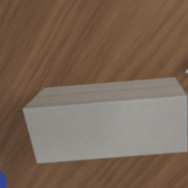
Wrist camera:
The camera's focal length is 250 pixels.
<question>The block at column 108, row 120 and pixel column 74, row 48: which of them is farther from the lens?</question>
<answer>pixel column 74, row 48</answer>
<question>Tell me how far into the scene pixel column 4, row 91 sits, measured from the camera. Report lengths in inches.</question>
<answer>6.7</answer>
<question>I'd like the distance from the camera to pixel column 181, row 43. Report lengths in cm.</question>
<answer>14.3</answer>
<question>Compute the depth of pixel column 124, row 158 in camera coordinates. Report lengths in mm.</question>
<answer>175</answer>
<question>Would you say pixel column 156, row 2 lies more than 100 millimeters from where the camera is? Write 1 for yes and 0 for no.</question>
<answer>1</answer>
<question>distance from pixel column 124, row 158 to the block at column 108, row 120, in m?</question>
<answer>0.061</answer>
